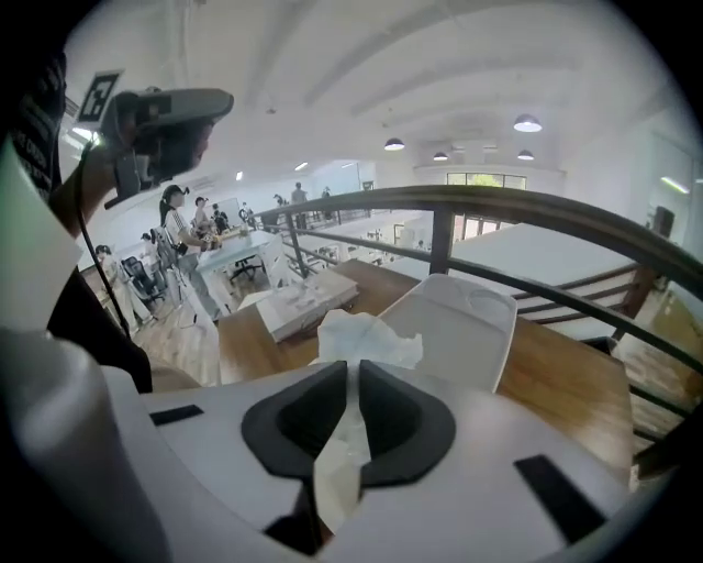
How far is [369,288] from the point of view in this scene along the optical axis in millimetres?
544

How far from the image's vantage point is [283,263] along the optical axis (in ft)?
3.649

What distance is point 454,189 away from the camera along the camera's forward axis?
38.7 centimetres

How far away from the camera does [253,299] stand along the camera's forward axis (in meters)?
1.196

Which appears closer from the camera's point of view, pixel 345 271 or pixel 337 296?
pixel 337 296

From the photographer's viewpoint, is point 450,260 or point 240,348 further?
point 450,260

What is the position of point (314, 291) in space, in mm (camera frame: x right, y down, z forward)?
(-117, 38, 488)

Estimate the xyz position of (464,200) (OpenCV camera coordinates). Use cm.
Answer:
(29.7, -21.2, 37.3)

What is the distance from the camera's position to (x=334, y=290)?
48.0cm

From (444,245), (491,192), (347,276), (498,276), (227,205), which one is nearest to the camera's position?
(491,192)

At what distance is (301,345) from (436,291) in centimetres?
32.7

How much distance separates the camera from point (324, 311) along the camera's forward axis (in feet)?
1.439

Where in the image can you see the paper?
(368, 337)

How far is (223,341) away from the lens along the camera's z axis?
0.385 meters

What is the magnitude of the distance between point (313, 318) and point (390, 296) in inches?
9.24

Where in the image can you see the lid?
(455,329)

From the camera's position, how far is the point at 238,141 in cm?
356.2

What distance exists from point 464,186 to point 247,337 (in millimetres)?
722

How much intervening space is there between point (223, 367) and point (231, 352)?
4.9cm
